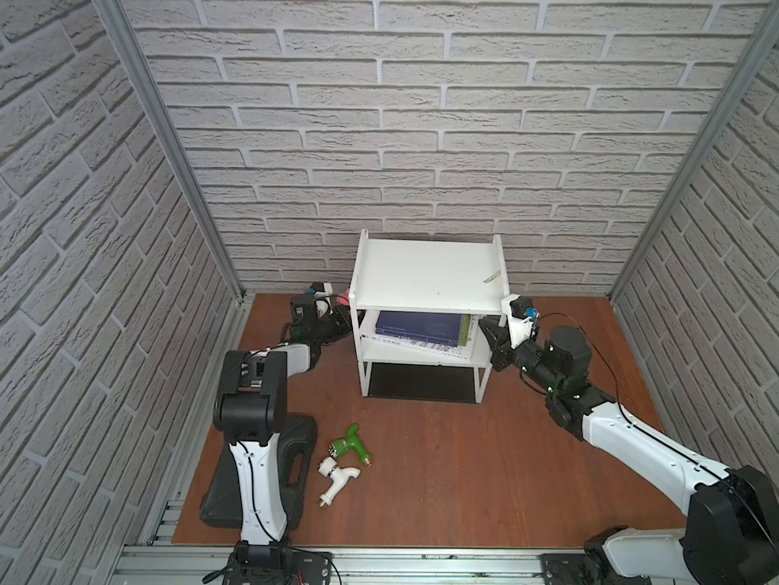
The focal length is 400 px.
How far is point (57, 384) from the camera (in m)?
0.62
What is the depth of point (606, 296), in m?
1.25
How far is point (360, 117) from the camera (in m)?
0.86
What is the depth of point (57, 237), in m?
0.61
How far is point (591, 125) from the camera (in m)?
0.88
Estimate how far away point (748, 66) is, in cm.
76.1
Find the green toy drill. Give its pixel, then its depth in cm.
(338, 448), 88.4 cm
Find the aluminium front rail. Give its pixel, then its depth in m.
(433, 578), 0.767 m
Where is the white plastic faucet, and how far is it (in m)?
(338, 476), 0.858 m
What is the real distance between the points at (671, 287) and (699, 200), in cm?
21.0
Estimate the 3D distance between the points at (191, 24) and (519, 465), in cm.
110.3
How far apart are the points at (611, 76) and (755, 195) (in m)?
0.37
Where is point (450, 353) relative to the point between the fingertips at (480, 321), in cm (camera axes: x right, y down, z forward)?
-5.4, 6.7, 6.1
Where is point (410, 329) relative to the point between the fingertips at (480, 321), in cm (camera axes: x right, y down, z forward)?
-14.2, 1.6, 7.3
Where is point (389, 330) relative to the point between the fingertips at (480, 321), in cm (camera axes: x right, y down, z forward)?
-18.9, 1.7, 7.5
